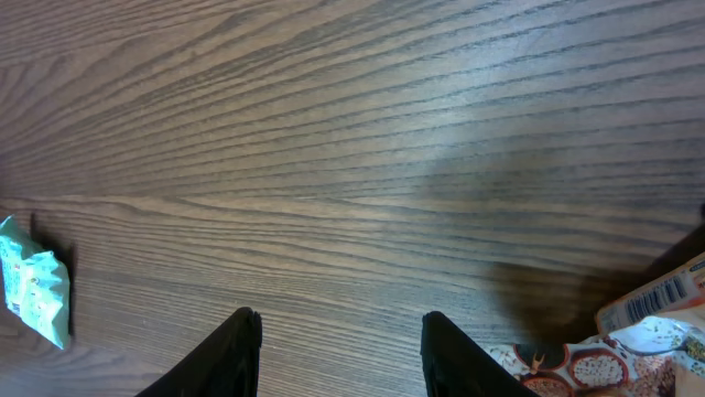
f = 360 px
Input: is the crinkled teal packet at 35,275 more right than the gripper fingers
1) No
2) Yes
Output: 1)
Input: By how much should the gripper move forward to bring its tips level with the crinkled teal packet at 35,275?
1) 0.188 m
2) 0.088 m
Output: 1)
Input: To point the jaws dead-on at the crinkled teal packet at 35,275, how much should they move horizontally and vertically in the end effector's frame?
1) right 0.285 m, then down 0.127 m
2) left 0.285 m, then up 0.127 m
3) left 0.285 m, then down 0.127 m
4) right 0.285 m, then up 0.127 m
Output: 3)
